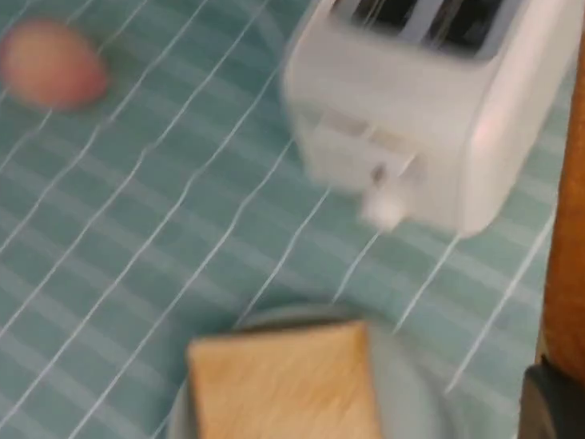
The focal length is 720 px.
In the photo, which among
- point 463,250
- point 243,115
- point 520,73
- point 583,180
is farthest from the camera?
point 243,115

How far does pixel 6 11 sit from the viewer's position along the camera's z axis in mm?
677

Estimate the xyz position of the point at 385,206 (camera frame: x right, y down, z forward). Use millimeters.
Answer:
(61, -8, 472)

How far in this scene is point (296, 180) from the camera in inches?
21.60

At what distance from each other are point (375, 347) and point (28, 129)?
34.9cm

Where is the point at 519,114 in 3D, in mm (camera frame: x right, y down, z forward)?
(121, -56, 387)

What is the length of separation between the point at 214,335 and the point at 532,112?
0.26 m

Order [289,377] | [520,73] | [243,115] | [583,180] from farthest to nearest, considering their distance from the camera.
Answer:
[243,115] → [289,377] → [520,73] → [583,180]

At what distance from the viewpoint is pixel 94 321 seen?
53.7cm

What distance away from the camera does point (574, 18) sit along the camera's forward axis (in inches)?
16.90

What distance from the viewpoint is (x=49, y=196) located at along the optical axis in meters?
0.59

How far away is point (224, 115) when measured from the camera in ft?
1.92

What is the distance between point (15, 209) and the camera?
0.59 m

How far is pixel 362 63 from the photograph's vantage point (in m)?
0.38

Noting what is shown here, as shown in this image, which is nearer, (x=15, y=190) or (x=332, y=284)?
(x=332, y=284)

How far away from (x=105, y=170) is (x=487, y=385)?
335 mm

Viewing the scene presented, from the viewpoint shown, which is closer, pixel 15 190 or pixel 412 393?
pixel 412 393

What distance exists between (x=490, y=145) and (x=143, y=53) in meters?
0.36

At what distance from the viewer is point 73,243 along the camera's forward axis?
567 millimetres

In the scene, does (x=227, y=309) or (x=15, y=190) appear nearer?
(x=227, y=309)

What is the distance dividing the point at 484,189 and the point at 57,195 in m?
0.34

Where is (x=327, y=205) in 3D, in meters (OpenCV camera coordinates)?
(0.026, -0.011, 0.536)

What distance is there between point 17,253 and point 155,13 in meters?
0.24
